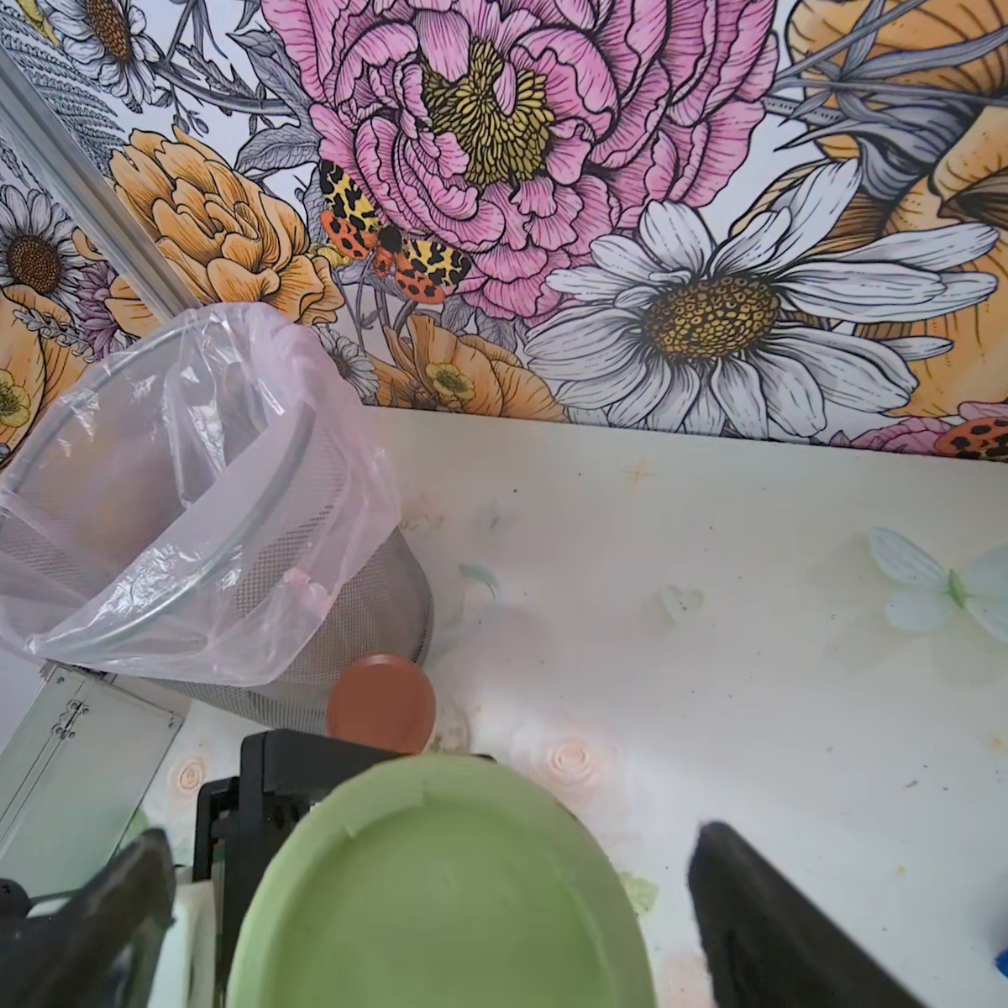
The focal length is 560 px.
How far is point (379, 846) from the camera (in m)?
0.114
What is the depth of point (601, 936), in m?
0.107
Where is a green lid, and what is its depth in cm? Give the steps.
Position in the image: (438, 894)
Edges: (262, 881), (618, 881)
Apparent span = 618 − 262 = 356 px
True span ≈ 6.9 cm
Distance = focal length × true span ÷ apparent span = 560 × 6.9 ÷ 356 = 10.9 cm
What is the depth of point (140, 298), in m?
0.703
